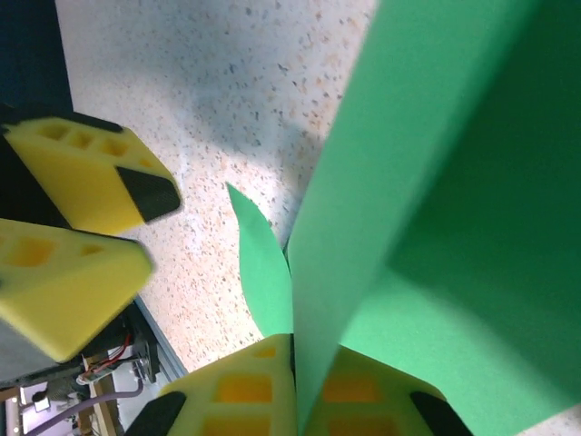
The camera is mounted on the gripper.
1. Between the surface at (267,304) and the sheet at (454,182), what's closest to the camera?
sheet at (454,182)
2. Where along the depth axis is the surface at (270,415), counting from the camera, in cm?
5.6
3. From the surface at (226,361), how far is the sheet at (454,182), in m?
0.066
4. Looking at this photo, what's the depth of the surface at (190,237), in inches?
9.9
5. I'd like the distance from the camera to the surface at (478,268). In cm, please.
8.6
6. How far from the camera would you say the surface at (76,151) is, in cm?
12.9
